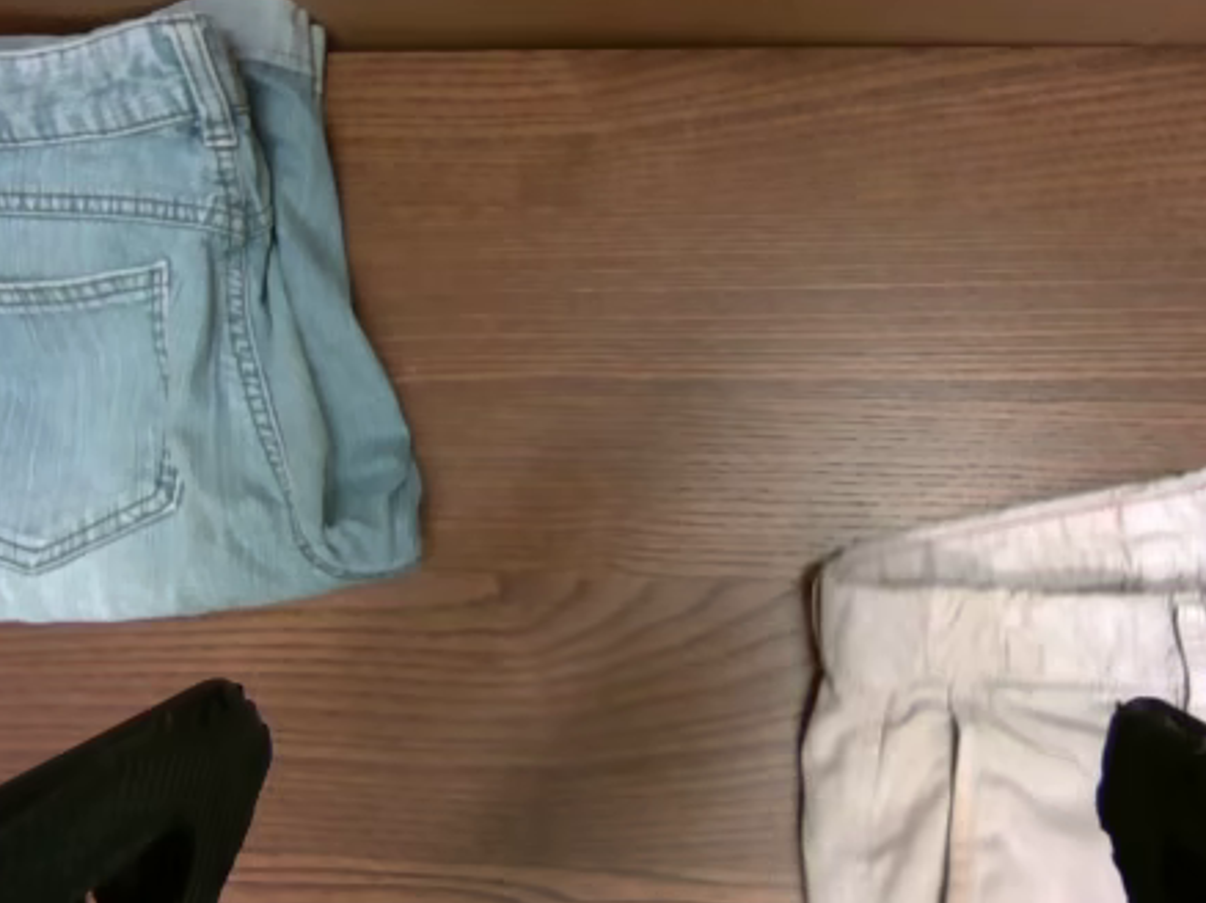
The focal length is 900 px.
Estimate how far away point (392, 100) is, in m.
0.439
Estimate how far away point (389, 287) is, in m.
0.423
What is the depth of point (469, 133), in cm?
43.4
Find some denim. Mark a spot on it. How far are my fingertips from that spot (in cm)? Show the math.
Where the fingertips would meet: pixel (674, 732), depth ≈ 9.5 cm
Denim: pixel (114, 441), depth ≈ 38.4 cm
Forward = object depth − fingertip depth = 38.4 − 9.5 = 28.9 cm
Right of the fingertips ≈ -24.5 cm
Down from the fingertips ≈ -2.2 cm
Distance = √(forward² + right² + down²) = √(28.9² + (-24.5)² + (-2.2)²) = 38.0 cm
